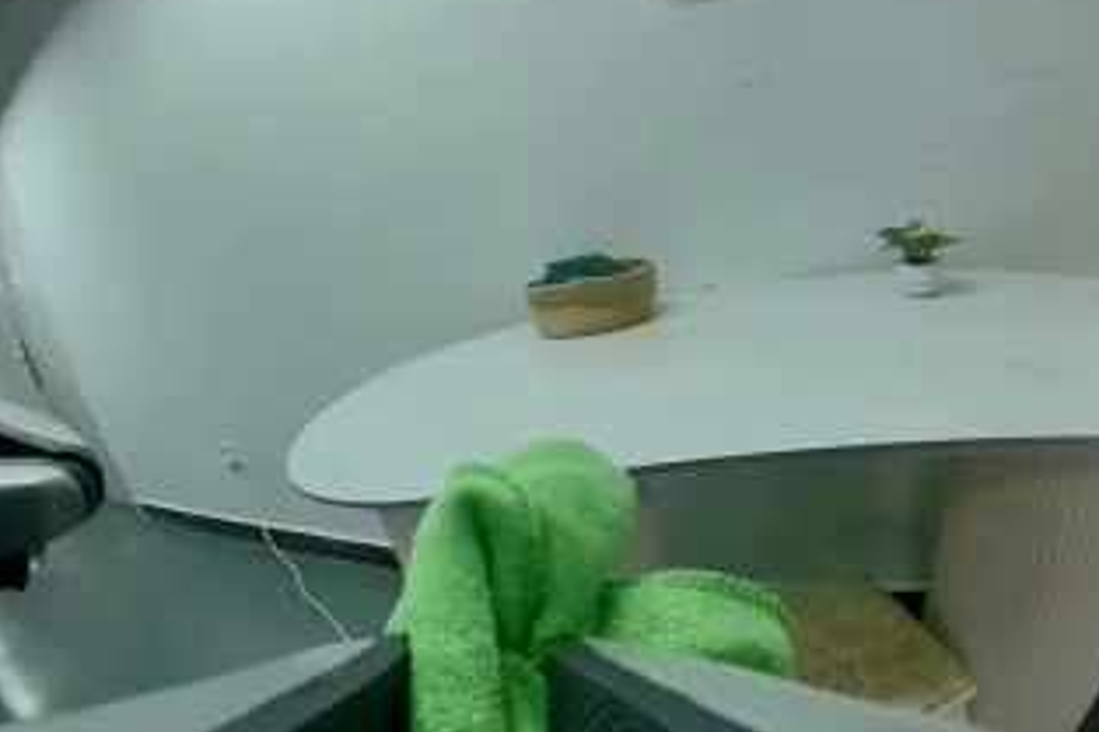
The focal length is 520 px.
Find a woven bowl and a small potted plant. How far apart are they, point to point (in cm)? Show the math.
Woven bowl: at (589, 302), depth ≈ 78.7 cm
Small potted plant: at (915, 250), depth ≈ 55.2 cm
Gap in the image plane ≈ 39.4 cm
Depth gap = 78.7 - 55.2 = 23.5 cm
Straight-line distance = sqrt(gap in the image plane^2 + depth gap^2) = sqrt(39.4^2 + 23.5^2) = 45.9 cm
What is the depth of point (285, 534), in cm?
190.0
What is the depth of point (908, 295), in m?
0.578
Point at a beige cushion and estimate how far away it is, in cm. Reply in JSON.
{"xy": [880, 639], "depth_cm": 49.5}
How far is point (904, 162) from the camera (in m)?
0.632
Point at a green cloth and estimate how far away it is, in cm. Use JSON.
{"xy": [491, 691], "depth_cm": 9.3}
